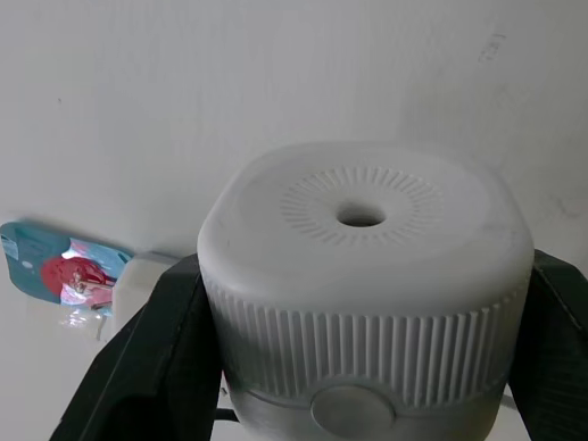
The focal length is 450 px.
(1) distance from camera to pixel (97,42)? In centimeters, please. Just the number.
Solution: 17.9
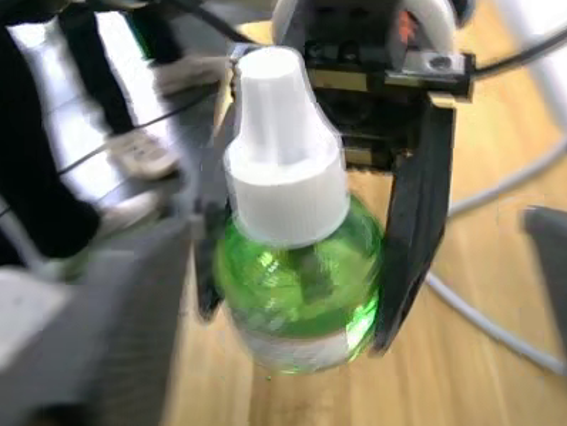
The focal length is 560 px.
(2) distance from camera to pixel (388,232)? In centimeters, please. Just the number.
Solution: 14.9
